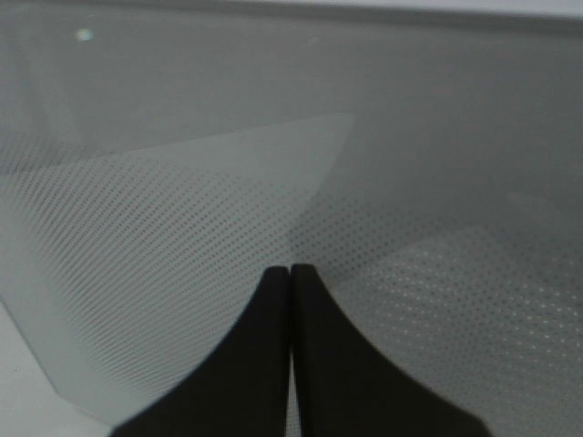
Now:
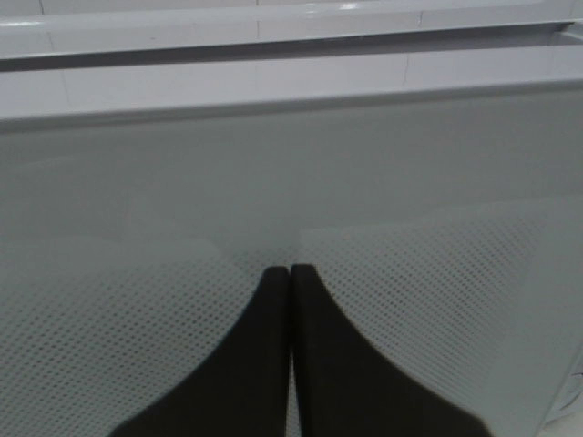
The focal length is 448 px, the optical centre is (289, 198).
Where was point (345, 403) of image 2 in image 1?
on the gripper
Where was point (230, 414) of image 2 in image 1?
on the gripper
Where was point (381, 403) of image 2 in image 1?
on the gripper
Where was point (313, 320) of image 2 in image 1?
on the gripper
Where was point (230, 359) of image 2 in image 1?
on the gripper
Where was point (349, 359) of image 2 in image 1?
on the gripper
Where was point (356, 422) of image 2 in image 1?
on the gripper
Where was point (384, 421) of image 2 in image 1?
on the gripper
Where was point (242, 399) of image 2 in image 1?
on the gripper
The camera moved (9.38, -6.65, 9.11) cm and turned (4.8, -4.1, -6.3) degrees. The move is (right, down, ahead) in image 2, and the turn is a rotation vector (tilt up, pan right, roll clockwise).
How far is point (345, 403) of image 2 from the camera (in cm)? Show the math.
In image 1: it moves with the camera, so can't triangulate
Depth by eye: about 6.2 cm
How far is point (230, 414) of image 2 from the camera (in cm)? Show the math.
In image 1: it moves with the camera, so can't triangulate
Depth by eye: about 6.0 cm
